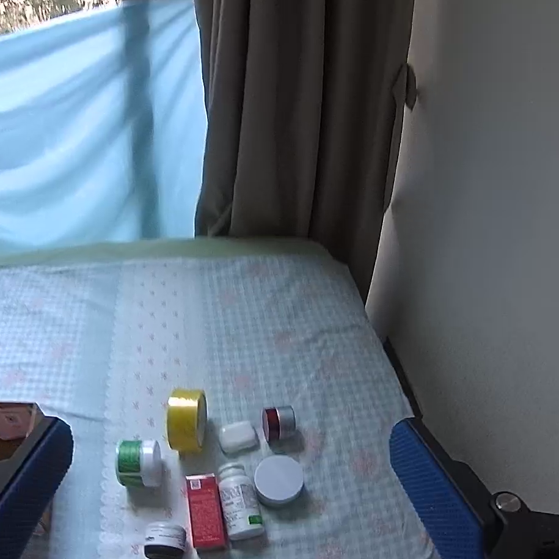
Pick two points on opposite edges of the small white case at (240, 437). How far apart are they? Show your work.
Real span ≈ 5.8 cm
Edges: (218, 443), (256, 433)
Apparent span = √((256 - 218)² + (443 - 433)²) = 39 px
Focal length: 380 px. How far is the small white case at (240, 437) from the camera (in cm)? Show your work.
Distance = focal length × real span / apparent span = 380 × 5.8 / 39 = 56.5 cm
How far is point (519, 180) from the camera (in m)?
0.438
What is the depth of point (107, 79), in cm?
81.0
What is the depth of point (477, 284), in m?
0.582
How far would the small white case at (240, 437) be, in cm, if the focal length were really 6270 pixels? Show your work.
Distance = focal length × real span / apparent span = 6270 × 5.8 / 39 = 932.5 cm
